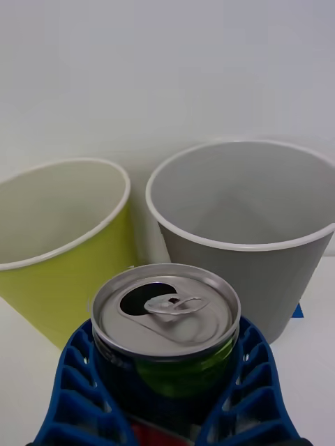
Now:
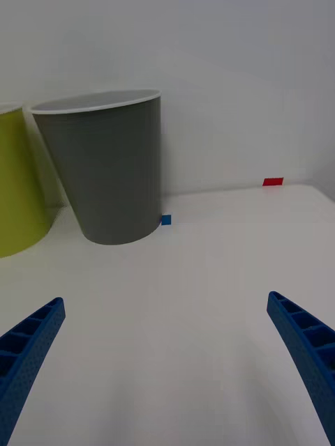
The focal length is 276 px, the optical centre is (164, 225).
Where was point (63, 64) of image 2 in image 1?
[175, 109]
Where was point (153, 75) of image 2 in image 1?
[301, 122]
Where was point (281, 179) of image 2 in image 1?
out of view
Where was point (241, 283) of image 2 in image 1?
out of view
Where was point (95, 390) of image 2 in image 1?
out of view
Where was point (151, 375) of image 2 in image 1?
out of view
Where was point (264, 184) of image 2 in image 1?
out of view
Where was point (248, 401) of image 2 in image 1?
out of view
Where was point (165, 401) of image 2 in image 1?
out of view
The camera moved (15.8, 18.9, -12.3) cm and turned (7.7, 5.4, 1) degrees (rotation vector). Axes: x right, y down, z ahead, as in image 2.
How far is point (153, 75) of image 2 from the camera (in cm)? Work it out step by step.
Match in image 1: (301, 122)
Lens distortion: small
Without the rotation = (301, 122) rotated by (-7.7, -5.4, -1) degrees = (264, 164)
Disparity in x = 264 - 153 = 111 px
Pixels from centre = 264 - 164 = 100 px
Depth = (focal length · move right - pixels from centre · move ahead) / disparity = (276 · 15.8 - 100 · (-12.3)) / 111 = (4360.8 - (-1230)) / 111 = 5590.8 / 111 = 50.4 cm
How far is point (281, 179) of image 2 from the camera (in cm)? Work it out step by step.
Match in image 1: out of view, so can't triangulate
Depth ≈ 62.4 cm
